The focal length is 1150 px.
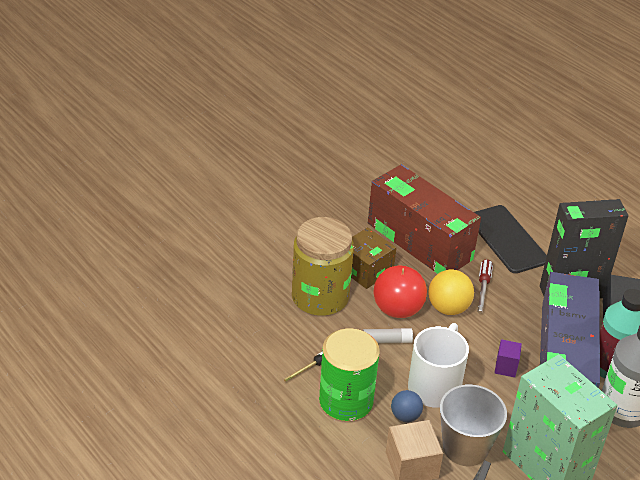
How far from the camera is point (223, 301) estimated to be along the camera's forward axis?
169.3 cm

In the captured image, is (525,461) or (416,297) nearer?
(525,461)

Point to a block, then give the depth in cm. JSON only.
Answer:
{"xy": [508, 358], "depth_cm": 158.5}

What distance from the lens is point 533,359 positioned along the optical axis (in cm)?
163.6

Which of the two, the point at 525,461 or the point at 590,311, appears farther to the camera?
the point at 590,311

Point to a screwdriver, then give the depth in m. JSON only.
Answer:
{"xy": [484, 281], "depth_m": 1.732}

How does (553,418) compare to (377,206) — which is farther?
(377,206)

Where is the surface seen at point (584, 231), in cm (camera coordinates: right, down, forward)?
(37.7, -1.2, 163.1)

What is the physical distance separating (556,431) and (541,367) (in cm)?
8.1

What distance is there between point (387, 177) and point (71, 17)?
83.0 centimetres

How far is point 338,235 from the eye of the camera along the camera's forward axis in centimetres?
162.3

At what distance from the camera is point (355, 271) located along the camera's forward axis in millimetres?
1725

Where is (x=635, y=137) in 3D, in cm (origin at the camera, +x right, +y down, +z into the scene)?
(56.3, -18.3, 204.5)

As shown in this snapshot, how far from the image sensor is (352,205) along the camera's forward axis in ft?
6.134

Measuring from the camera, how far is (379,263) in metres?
1.712

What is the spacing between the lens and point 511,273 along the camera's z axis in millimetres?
1767

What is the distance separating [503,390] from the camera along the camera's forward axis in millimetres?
1590

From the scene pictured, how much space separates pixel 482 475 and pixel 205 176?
864mm

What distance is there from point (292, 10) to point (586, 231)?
3.037 feet
